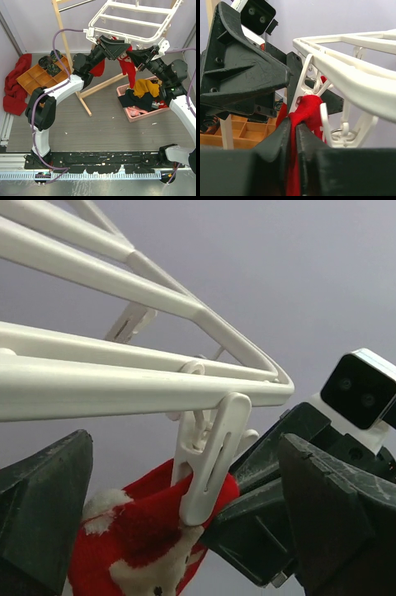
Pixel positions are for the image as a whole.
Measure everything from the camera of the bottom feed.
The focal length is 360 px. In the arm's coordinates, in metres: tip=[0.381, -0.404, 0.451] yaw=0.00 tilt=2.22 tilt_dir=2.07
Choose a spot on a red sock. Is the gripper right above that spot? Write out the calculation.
Red sock: pixel (137, 531)
Going straight down, the gripper lands at: (182, 443)
Gap right in the picture ~ 0.005 m (measured parallel to the ground, though from here the point appears left of the landing spot)
Gap up in the picture ~ 0.005 m (measured parallel to the ground, though from here the point appears below the landing spot)
Picture right, in the arm's axes = (cos(yaw), sin(yaw)) = (cos(0.00), sin(0.00)) = (1.000, 0.000)
Picture up, in the arm's axes = (-sin(yaw), cos(yaw)) = (0.000, 1.000)
Move = gap right * picture right + gap up * picture up = 0.005 * (1.000, 0.000) + 0.005 * (0.000, 1.000) = (0.005, 0.005) m
Goal = tip + move = (0.381, -0.404) + (0.005, 0.005) = (0.386, -0.399) m
Length of the move = sqrt(0.005**2 + 0.005**2) = 0.007 m
Lined up (within 0.02 m)? 0.007 < 0.02, so yes
